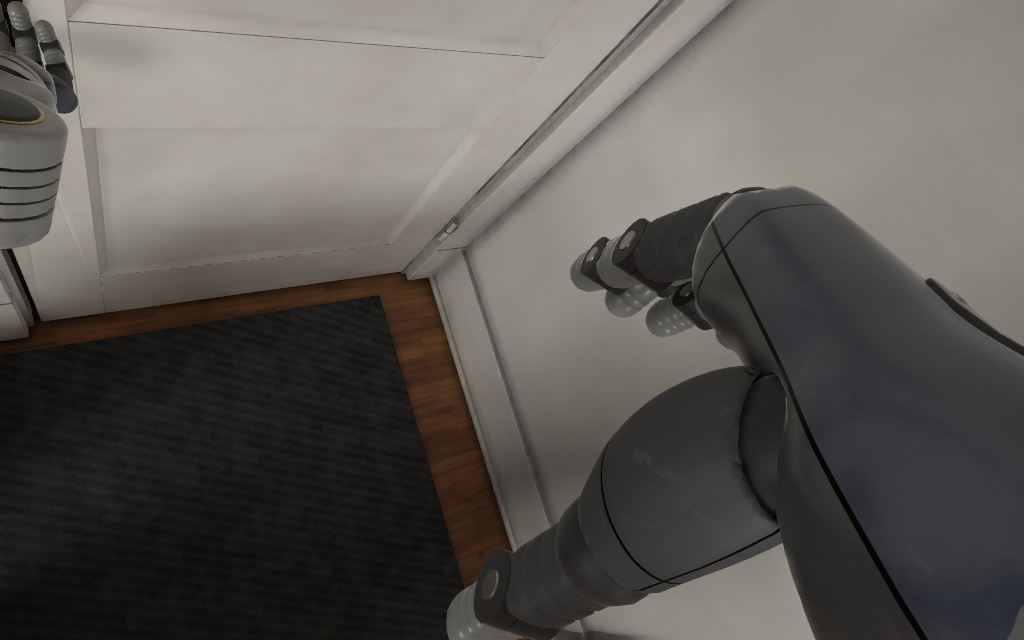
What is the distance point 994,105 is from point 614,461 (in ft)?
2.536

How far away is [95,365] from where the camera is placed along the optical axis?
127.4 cm

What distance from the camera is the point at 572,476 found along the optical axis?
1379 mm

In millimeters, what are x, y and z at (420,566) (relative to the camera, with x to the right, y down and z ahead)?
(-215, 580, 1474)

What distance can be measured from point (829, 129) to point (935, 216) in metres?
0.168

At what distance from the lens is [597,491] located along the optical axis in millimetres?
113

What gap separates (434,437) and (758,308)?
60.55 inches

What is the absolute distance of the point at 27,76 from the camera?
36.3 cm

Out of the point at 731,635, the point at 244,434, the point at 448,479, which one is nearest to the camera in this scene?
the point at 731,635

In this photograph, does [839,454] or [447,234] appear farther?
[447,234]

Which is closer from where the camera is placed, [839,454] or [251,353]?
[839,454]

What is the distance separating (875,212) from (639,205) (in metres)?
0.392

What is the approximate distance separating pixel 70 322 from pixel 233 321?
0.306m

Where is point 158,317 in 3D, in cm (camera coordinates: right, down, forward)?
(-76.9, -0.5, 136.3)

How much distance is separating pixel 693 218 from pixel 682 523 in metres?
0.076

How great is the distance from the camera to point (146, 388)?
130.6cm

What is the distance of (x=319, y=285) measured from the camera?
1565 mm

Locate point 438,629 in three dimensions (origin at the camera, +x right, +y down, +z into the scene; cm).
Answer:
(-17.0, 71.6, 145.0)

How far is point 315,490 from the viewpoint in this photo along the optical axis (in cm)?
141.0

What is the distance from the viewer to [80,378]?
125.4 centimetres

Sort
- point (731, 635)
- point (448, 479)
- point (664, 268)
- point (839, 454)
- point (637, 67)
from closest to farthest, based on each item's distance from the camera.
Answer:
point (839, 454), point (664, 268), point (637, 67), point (731, 635), point (448, 479)

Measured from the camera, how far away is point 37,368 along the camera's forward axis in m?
1.225

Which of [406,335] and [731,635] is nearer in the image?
[731,635]
